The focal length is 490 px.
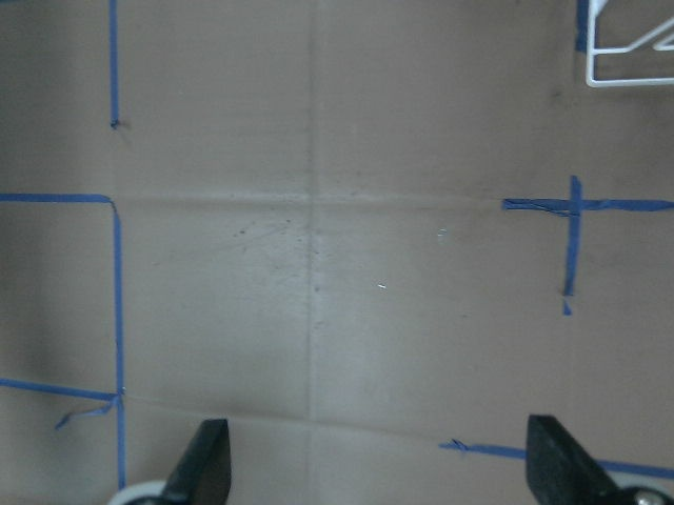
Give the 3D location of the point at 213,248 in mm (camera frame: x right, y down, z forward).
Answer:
(-139, -4, 540)

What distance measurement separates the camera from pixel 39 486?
0.634 meters

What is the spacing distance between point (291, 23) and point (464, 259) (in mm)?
295

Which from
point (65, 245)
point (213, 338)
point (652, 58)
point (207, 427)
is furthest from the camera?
point (65, 245)

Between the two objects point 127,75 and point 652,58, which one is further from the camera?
point 127,75

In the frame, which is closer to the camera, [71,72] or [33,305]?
[71,72]

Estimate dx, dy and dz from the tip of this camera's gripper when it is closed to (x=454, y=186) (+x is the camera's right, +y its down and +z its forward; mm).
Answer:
(99, -121, 309)

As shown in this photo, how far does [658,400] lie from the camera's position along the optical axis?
438 mm

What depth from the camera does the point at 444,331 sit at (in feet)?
1.584

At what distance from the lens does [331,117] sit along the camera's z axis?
19.45 inches

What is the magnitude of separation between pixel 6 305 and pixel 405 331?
0.508m

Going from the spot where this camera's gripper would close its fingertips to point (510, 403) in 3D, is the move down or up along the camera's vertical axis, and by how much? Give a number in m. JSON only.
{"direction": "down", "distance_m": 0.088}

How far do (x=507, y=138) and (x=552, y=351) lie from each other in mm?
204

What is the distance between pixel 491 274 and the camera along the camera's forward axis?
46.7 centimetres

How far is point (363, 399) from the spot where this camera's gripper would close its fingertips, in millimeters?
362

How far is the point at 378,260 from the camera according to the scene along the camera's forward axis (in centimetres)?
49.4

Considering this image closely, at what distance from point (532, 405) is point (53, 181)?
589mm

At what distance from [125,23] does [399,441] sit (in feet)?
1.781

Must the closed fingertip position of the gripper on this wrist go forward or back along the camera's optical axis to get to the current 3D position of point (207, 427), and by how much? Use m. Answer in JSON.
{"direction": "back", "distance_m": 0.021}

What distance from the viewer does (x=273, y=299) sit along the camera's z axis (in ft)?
1.727

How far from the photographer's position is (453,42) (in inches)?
18.10

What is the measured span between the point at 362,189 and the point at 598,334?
0.258m

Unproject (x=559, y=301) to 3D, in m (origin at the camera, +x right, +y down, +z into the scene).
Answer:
(0.204, 0.045, 0.453)

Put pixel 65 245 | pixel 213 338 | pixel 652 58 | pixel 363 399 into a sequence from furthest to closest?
pixel 65 245 > pixel 213 338 > pixel 363 399 > pixel 652 58

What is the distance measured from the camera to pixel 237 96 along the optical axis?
0.518 meters

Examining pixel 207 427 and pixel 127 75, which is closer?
pixel 207 427

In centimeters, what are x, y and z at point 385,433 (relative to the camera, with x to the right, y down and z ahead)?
(4.8, 18.8, 50.6)
